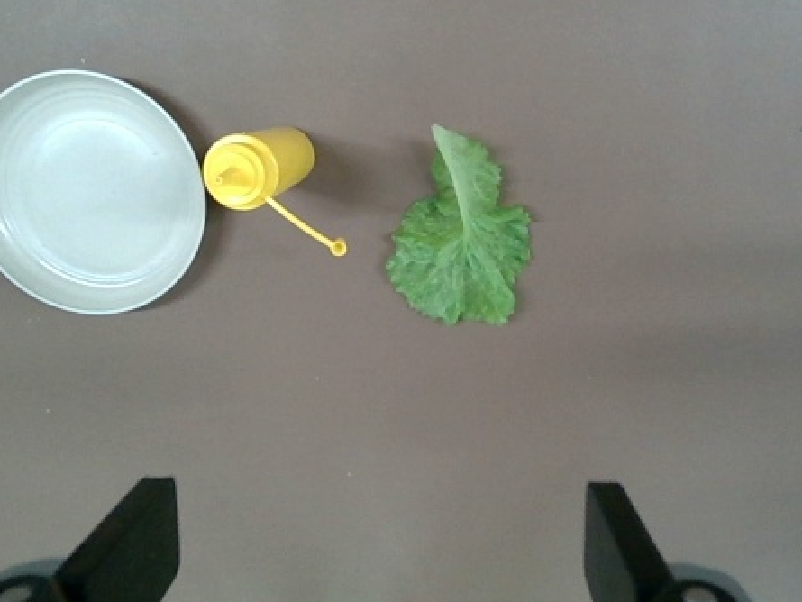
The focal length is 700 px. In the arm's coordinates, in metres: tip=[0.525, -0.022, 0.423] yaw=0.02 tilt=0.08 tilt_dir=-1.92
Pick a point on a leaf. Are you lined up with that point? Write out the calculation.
Leaf: at (462, 237)
Spot straight below the gripper: (429, 220)
Gap right in the image ≈ 0.026 m
Gap up in the image ≈ -0.013 m
Image right, in the arm's axes = (cos(yaw), sin(yaw)) = (cos(0.02), sin(0.02)) = (1.000, 0.020)
Image up, in the arm's axes = (-sin(yaw), cos(yaw)) = (-0.020, 1.000)
Move = gap right × image right + gap up × image up = 0.026 × (1.000, 0.020) + (-0.013) × (-0.020, 1.000) = (0.026, -0.012) m
Goal = tip + move = (0.525, -0.022) + (0.026, -0.012) = (0.551, -0.034) m
Distance to move = √(0.026² + (-0.012)²) = 0.029 m
Lined up (within 0.02 m)? 0.029 ≥ 0.02, so no
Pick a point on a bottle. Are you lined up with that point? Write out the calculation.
Bottle: at (258, 164)
Spot straight below the gripper: (429, 220)
Gap right in the image ≈ -0.100 m
Gap up in the image ≈ 0.057 m
Image right, in the arm's axes = (cos(yaw), sin(yaw)) = (cos(0.02), sin(0.02)) = (1.000, 0.020)
Image up, in the arm's axes = (-sin(yaw), cos(yaw)) = (-0.020, 1.000)
Move = gap right × image right + gap up × image up = -0.100 × (1.000, 0.020) + 0.057 × (-0.020, 1.000) = (-0.101, 0.055) m
Goal = tip + move = (0.525, -0.022) + (-0.101, 0.055) = (0.424, 0.033) m
Distance to move = √((-0.101)² + 0.055²) = 0.115 m
Lined up (within 0.02 m)? 0.115 ≥ 0.02, so no
